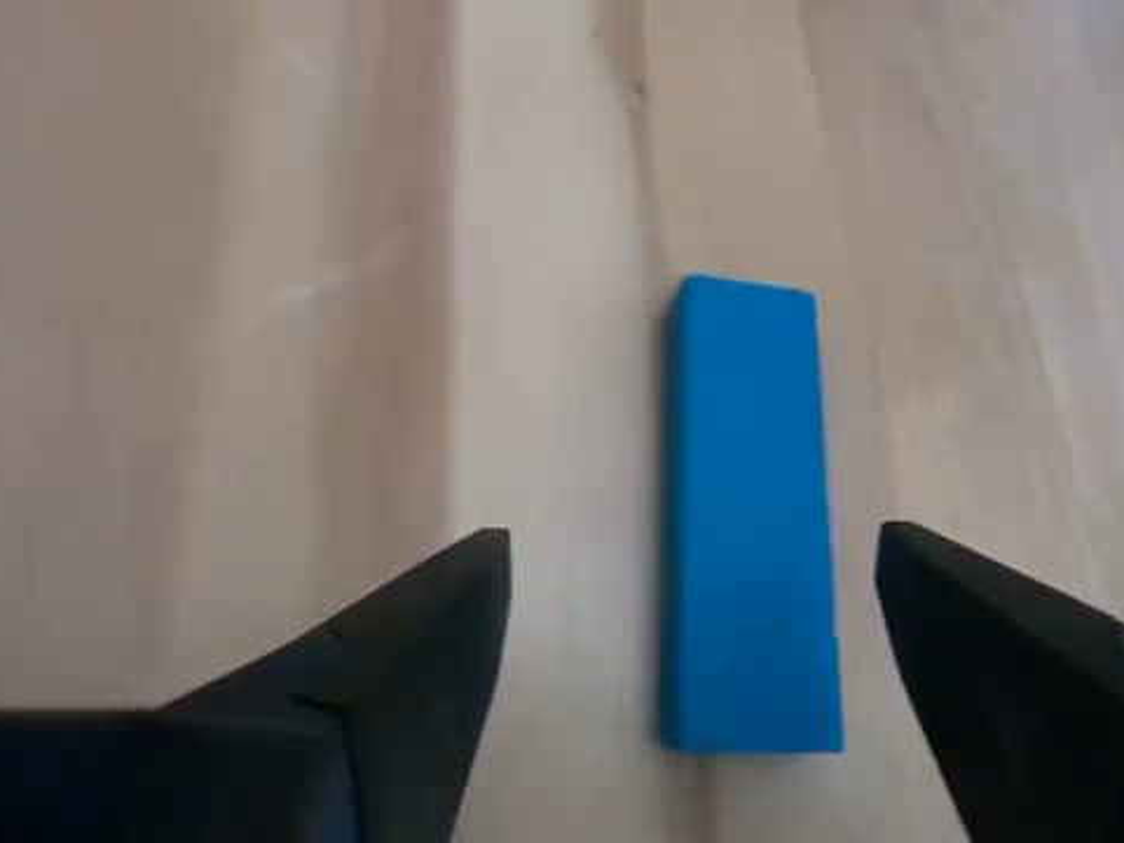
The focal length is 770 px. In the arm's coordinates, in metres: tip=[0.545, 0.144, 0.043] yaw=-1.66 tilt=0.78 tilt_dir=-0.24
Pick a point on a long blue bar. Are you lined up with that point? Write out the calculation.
Long blue bar: pixel (752, 516)
Where the gripper would land if lowered vertically: (662, 599)
Offset right in the image ≈ 0.017 m
Offset up in the image ≈ 0.017 m
Image right, in the arm's axes = (cos(yaw), sin(yaw)) = (cos(-1.66), sin(-1.66)) = (-0.089, -0.996)
Image up, in the arm's axes = (-sin(yaw), cos(yaw)) = (0.996, -0.089)
Move = offset right × image right + offset up × image up = 0.017 × (-0.089, -0.996) + 0.017 × (0.996, -0.089) = (0.015, -0.018) m
New position = tip + move = (0.545, 0.144) + (0.015, -0.018) = (0.560, 0.126) m
Distance to move = √(0.015² + (-0.018)²) = 0.023 m
Lined up (within 0.02 m)? 0.023 ≥ 0.02, so no
